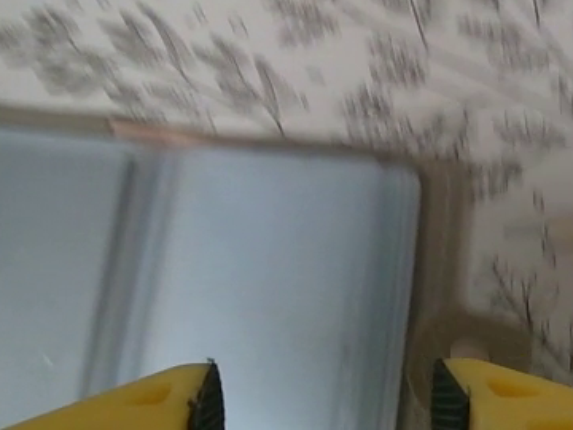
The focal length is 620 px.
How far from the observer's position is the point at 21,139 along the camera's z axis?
0.192 m

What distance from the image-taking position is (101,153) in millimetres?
181

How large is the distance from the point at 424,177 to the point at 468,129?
17mm

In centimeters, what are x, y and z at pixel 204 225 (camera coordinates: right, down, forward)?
(-2.2, 0.2, 16.9)

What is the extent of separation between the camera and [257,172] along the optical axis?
0.173 meters

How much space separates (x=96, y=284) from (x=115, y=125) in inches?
1.89

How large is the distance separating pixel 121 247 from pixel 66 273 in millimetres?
17

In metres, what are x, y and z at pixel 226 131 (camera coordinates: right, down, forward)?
(-0.017, -0.024, 0.178)

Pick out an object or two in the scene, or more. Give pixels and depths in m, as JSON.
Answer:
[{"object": "holder", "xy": [159, 281], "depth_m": 0.167}]

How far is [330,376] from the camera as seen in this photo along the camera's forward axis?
160 mm

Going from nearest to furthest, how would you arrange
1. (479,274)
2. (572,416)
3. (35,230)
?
(572,416), (479,274), (35,230)

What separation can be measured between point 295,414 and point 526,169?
8.4 cm

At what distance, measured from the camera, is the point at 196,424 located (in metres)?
0.078

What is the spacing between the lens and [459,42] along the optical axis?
0.538 feet

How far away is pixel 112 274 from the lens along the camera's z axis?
6.68 inches

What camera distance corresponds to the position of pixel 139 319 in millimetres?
166

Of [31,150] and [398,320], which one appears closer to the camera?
[398,320]

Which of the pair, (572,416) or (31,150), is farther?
(31,150)
